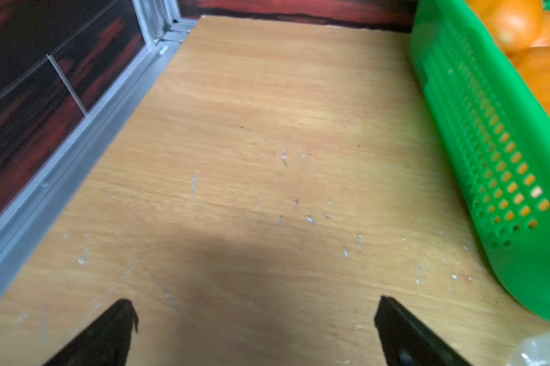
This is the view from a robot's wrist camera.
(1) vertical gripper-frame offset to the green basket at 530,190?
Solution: A correction of 1.8 cm up.
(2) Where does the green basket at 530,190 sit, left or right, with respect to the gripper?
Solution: I'd say right.
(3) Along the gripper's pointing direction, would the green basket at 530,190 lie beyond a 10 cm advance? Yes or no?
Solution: no
